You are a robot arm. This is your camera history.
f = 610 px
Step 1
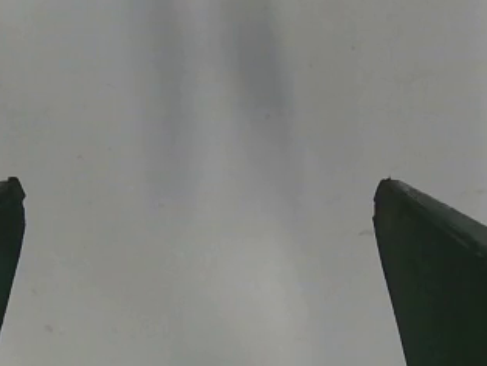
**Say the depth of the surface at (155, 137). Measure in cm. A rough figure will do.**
28

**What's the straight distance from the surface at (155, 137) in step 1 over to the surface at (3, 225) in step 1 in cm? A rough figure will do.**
15

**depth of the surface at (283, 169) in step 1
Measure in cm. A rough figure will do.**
28

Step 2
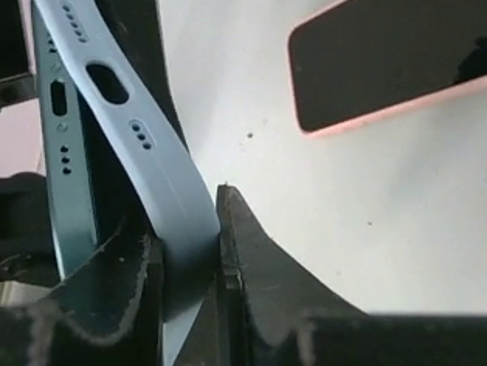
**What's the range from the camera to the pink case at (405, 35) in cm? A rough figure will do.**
31

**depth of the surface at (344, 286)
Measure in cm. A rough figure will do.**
36

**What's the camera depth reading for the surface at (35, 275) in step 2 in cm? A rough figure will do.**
49

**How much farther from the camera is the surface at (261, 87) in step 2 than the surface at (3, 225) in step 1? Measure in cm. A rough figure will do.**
29

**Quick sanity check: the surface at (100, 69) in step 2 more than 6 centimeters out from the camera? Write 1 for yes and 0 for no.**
1

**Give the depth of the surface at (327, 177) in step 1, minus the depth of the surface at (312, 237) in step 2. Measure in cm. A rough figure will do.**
-10

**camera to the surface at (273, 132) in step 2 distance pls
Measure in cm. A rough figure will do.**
41

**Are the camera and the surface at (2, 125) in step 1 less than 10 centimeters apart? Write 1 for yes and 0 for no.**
0

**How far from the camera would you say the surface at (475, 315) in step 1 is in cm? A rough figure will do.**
10

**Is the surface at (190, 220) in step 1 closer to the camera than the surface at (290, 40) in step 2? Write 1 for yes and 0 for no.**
1

